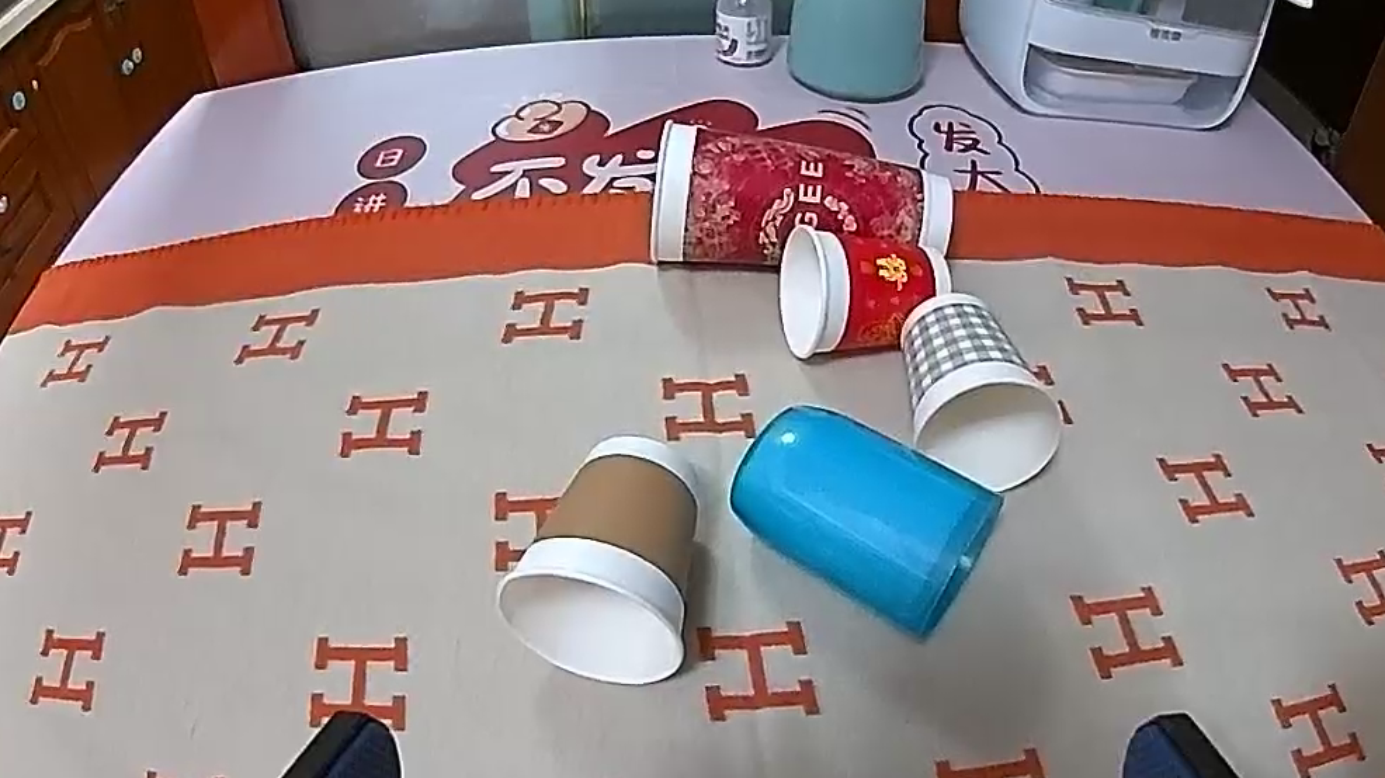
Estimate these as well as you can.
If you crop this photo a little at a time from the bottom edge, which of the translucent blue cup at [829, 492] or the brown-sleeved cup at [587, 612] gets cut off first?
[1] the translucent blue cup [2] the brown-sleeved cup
2
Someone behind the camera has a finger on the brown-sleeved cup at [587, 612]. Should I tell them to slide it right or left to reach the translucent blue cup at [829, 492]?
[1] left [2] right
2
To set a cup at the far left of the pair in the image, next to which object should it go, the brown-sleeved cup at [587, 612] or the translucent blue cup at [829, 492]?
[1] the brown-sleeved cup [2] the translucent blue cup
1
